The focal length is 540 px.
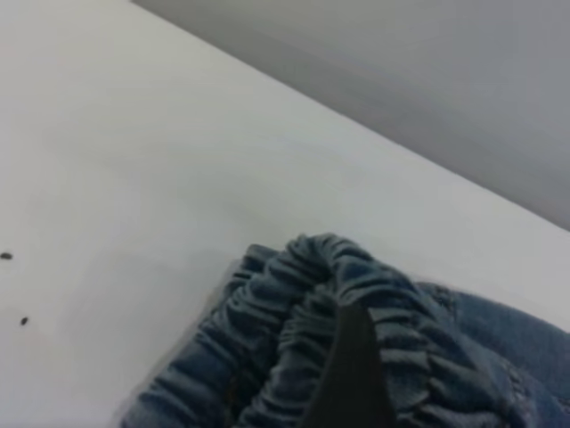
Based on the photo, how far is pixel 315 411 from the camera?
0.085m

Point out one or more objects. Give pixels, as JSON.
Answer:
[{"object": "waistband", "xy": [356, 295]}]

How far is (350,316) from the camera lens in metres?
0.121

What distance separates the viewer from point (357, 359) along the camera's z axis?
0.101 meters
